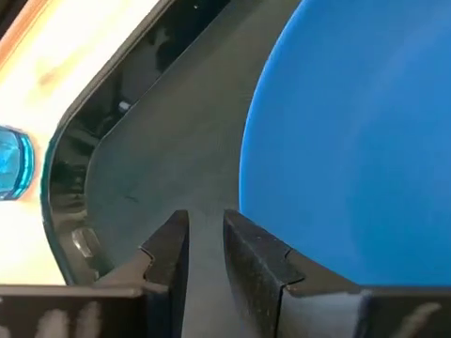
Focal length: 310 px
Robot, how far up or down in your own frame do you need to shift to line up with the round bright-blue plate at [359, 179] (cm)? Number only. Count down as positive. -0.8
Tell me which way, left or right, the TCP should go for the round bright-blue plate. right
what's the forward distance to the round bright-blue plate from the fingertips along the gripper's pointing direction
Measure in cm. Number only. 2.5
